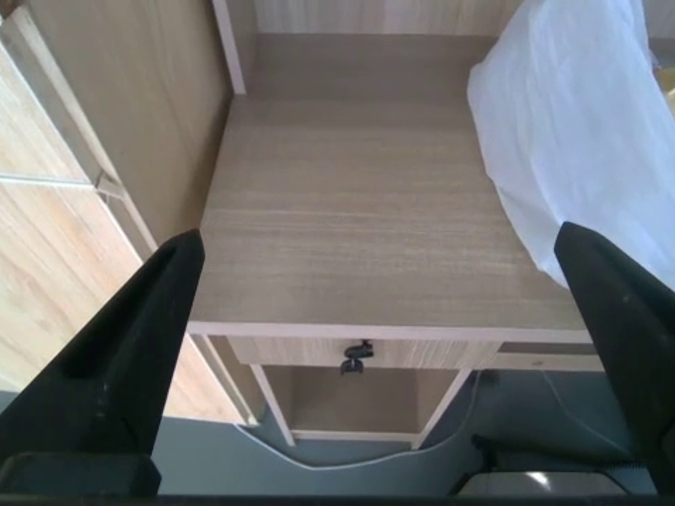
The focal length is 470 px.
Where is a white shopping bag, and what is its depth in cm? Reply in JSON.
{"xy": [592, 163], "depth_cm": 38.7}
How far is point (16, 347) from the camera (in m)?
0.734
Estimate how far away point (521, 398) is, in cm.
109.9
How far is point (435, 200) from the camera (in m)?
0.503
